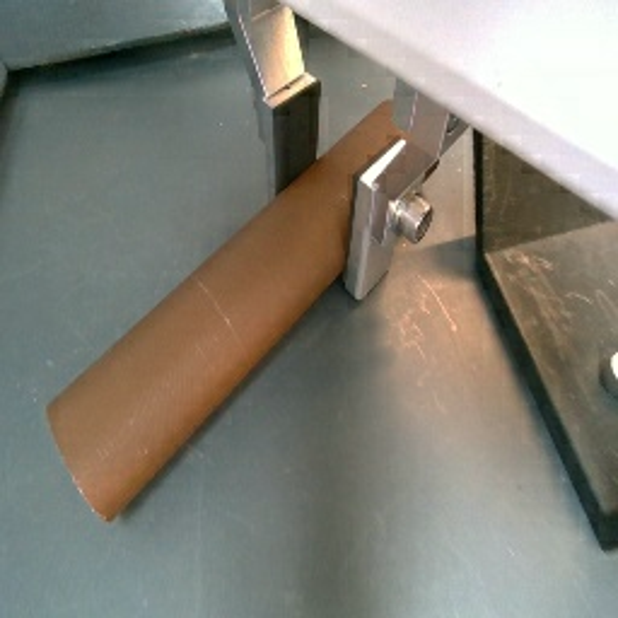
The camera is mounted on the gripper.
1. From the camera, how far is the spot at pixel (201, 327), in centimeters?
Depth: 12.2 cm.
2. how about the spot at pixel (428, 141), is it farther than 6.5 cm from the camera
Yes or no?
Yes
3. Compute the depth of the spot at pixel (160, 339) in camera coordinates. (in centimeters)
Approximately 12.0 cm.
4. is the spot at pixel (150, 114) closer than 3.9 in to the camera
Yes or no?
No
